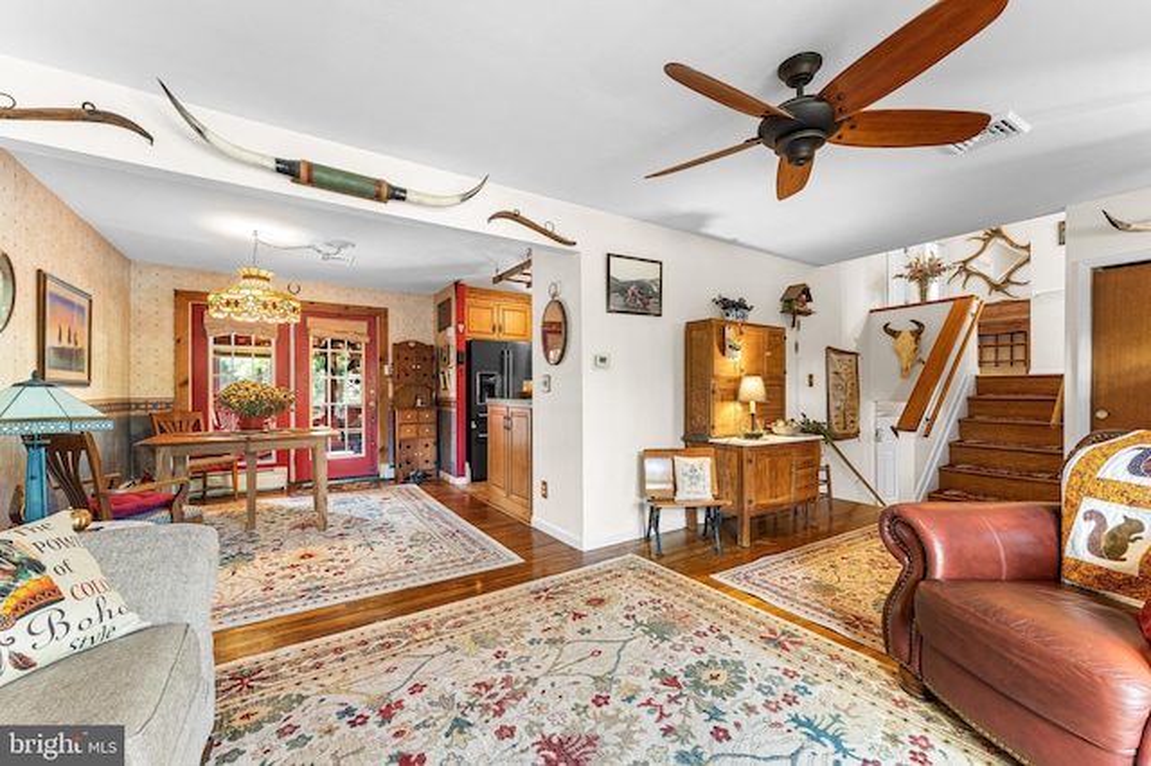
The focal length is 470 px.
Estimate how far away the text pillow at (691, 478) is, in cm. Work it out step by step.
Endpoints: (693, 456), (693, 500)
True size ≈ 32.3 cm
Apparent size = 500 - 456 = 44 px
Distance = focal length * true size / apparent size = 470 * 32.3 / 44 = 345.0 cm
